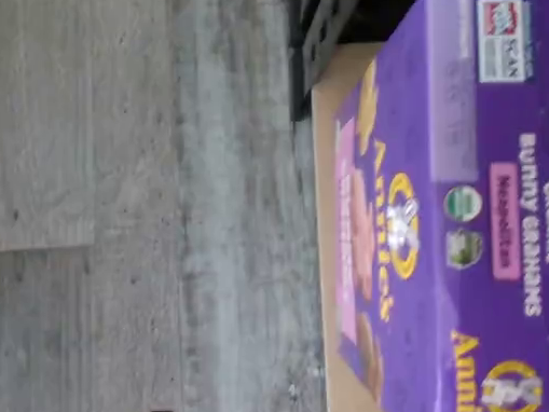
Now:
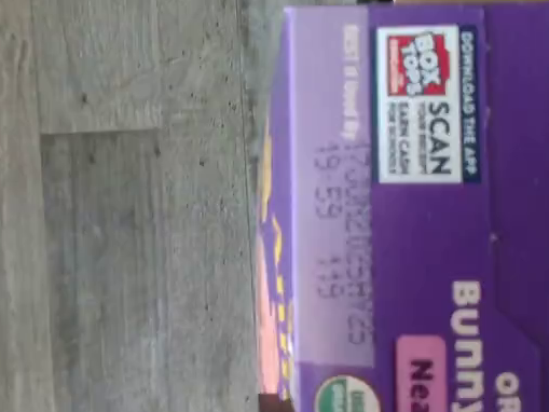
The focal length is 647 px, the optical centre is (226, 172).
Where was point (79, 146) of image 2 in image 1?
[7, 264]
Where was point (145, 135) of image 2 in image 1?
[75, 252]
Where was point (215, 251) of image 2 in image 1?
[144, 377]
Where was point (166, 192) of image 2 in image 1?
[95, 312]
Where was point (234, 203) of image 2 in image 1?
[166, 324]
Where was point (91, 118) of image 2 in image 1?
[22, 234]
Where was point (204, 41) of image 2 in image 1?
[139, 157]
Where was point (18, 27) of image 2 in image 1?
out of view
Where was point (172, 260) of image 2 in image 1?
[98, 386]
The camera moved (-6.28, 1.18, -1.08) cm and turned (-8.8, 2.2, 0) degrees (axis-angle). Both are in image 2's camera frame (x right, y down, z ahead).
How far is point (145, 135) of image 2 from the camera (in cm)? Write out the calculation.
In image 1: (75, 252)
Lens distortion: small
Without the rotation = (75, 252) rotated by (8.8, -2.2, 0) degrees = (50, 152)
Disparity in x = 50 - 145 = -95 px
Pixels from centre = 50 - 226 = -176 px
Depth = (focal length * move right - pixels from centre * move ahead) / disparity = (647 * (-6.28) - (-176) * (-1.08)) / (-95) = (-4063.16 - 190.08) / (-95) = -4253.24 / (-95) = 44.8 cm
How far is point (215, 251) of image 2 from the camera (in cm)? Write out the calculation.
In image 1: (144, 377)
Lens distortion: small
Without the rotation = (144, 377) rotated by (8.8, -2.2, 0) degrees = (122, 273)
Disparity in x = 122 - 215 = -93 px
Pixels from centre = 122 - 226 = -104 px
Depth = (focal length * move right - pixels from centre * move ahead) / disparity = (647 * (-6.28) - (-104) * (-1.08)) / (-93) = (-4063.16 - 112.32) / (-93) = -4175.48 / (-93) = 44.9 cm
